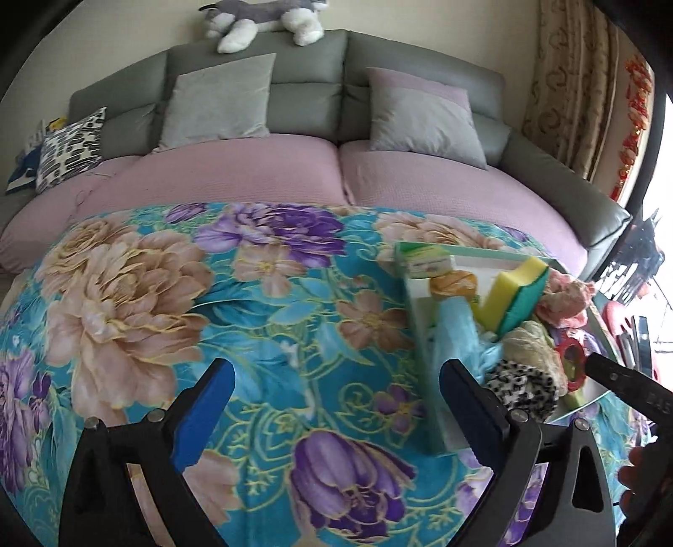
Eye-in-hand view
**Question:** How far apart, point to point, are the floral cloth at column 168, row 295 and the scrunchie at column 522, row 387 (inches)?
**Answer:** 13.2 inches

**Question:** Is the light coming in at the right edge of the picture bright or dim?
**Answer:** It is very bright, looking almost washed out to white at the right edge.

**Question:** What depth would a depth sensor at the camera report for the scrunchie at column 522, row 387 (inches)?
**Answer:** 5.3 inches

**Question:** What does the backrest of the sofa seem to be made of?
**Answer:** It looks like grey leather or a similar leather-like material.

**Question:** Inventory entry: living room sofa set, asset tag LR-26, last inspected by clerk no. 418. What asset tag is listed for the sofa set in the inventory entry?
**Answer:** The asset tag listed is LR-26.

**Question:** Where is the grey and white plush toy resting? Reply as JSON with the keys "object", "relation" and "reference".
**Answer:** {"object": "grey and white plush toy", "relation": "on top of", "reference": "sofa backrest"}

